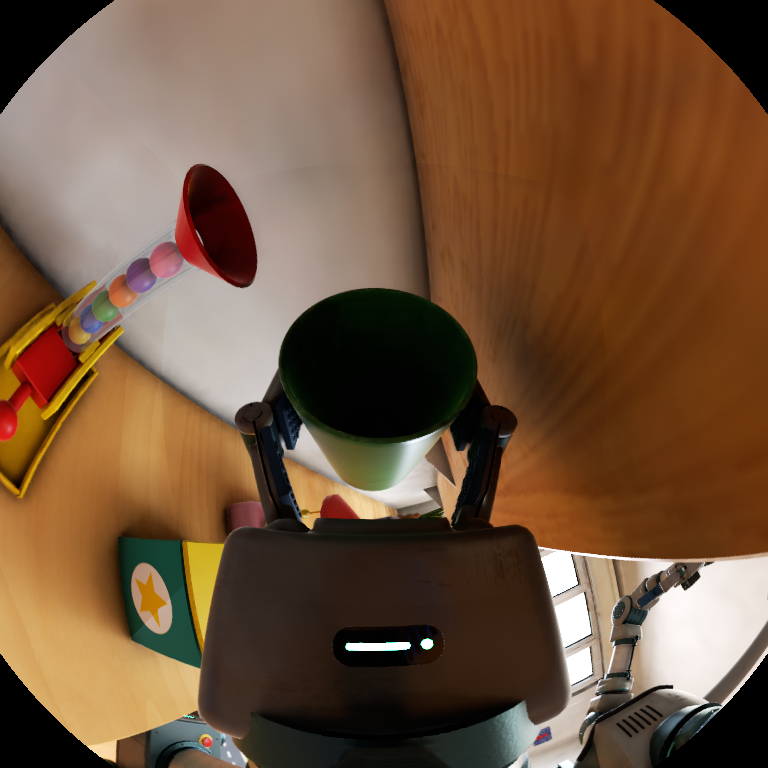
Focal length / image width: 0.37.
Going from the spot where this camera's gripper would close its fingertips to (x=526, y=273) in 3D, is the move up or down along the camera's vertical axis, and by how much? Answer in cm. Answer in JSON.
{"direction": "up", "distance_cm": 4.2}

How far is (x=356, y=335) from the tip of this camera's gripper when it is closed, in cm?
2.6

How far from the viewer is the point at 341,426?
0.617 ft

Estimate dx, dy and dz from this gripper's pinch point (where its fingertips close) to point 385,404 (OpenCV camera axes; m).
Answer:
(0.005, 0.014, 0.051)

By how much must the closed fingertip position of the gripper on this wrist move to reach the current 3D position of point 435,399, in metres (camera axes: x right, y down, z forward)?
(0.030, 0.009, 0.007)

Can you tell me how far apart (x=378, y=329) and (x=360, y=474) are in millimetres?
71

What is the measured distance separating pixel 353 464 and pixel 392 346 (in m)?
0.067

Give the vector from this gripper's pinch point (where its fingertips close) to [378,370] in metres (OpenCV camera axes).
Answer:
(0.001, -0.007, 0.027)

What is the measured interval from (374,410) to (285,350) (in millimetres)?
104

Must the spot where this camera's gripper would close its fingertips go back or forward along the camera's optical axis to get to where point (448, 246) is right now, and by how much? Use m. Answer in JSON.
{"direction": "forward", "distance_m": 0.039}

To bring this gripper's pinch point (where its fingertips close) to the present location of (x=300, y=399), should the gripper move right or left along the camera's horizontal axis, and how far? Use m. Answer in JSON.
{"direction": "left", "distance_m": 0.031}

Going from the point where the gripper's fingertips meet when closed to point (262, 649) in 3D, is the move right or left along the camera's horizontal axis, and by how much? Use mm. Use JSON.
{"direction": "left", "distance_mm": 17}

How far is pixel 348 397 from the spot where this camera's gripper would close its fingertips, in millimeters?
44

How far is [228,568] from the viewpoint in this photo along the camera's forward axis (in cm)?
4.2

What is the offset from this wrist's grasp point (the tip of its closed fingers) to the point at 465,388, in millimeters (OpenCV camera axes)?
(34, 2, -35)

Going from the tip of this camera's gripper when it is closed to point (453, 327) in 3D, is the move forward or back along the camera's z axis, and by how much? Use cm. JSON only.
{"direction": "back", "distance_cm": 2.2}

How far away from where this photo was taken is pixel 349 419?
0.191m

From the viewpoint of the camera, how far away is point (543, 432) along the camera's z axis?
4.58 inches

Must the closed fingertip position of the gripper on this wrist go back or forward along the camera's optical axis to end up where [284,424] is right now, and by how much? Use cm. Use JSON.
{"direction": "back", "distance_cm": 3.1}

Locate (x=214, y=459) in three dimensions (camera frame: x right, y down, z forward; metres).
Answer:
(-0.259, 0.115, 0.367)
